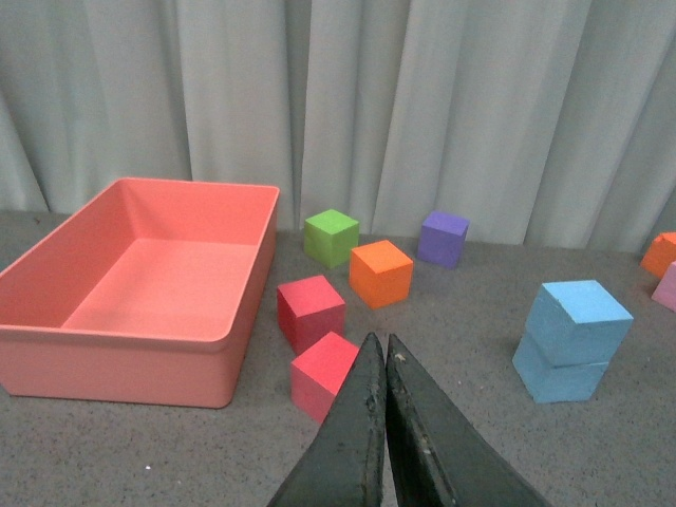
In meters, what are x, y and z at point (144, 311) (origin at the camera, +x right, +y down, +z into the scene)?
(-0.246, 0.065, 0.534)

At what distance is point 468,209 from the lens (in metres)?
0.715

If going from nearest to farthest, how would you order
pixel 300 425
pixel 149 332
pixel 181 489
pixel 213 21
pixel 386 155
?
pixel 181 489 < pixel 300 425 < pixel 149 332 < pixel 213 21 < pixel 386 155

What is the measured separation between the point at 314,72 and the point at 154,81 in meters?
0.245

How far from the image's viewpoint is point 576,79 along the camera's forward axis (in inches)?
24.07

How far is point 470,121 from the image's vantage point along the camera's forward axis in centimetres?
64.3

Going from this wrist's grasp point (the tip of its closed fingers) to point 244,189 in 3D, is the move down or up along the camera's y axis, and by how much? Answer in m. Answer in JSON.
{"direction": "up", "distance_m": 0.125}

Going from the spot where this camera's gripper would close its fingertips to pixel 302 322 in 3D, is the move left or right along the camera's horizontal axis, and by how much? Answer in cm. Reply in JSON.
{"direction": "left", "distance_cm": 4.8}

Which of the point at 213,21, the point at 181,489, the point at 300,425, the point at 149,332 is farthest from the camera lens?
the point at 213,21

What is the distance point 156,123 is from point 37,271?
312 millimetres

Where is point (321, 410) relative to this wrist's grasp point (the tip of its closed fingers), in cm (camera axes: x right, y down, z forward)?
(-2.5, 12.2, 29.1)

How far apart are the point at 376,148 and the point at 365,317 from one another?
0.292 meters

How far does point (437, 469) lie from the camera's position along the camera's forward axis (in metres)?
0.060

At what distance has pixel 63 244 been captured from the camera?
0.499 meters

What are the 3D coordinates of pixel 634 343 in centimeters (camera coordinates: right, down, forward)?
(38.1, 10.8, 53.6)

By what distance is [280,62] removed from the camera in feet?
1.995

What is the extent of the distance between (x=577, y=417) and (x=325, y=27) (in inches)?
22.01

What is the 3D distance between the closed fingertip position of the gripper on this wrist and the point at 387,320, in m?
0.455

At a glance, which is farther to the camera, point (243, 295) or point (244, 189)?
point (244, 189)

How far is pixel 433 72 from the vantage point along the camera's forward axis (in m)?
0.596

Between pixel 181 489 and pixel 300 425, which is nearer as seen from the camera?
pixel 181 489

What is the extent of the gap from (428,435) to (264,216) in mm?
618

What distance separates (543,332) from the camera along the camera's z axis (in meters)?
0.421

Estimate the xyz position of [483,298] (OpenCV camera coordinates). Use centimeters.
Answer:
(20.9, 5.5, 60.3)

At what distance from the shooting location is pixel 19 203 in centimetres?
73.9

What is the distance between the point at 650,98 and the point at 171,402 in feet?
2.492

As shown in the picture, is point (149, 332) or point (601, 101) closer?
point (149, 332)
